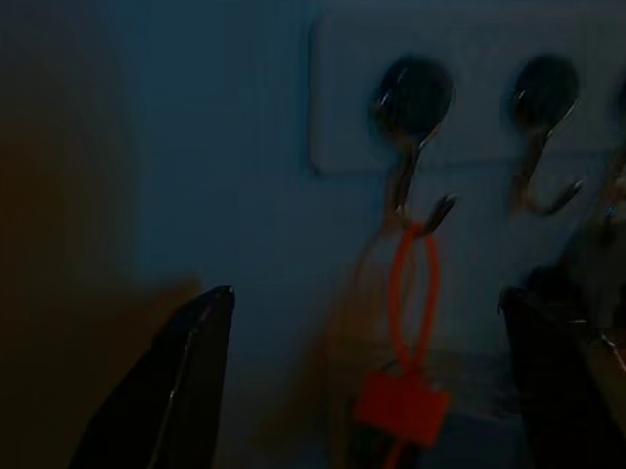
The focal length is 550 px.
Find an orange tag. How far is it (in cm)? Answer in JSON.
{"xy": [399, 404], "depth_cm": 13.4}
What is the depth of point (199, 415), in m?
0.085
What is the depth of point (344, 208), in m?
0.135
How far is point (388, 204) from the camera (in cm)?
13.9
